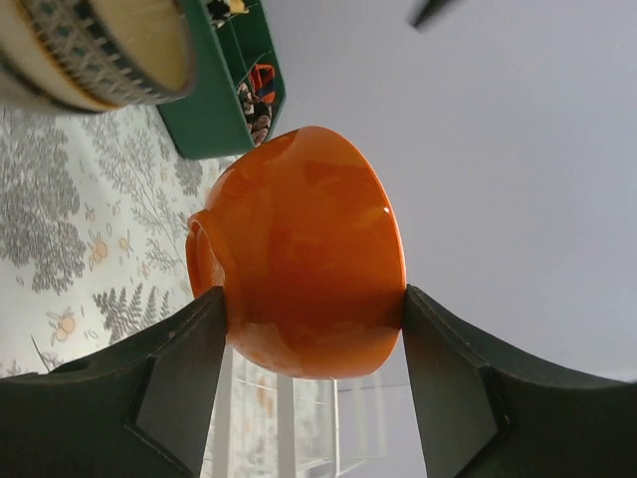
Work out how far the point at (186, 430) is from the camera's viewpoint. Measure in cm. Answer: 9.9 centimetres.
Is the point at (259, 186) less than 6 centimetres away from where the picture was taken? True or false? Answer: False.
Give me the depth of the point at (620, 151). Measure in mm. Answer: 587 millimetres.
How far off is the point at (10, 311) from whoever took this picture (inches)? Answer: 8.1 inches.
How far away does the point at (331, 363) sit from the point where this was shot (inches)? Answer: 5.5 inches.
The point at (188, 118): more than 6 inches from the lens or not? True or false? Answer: True.
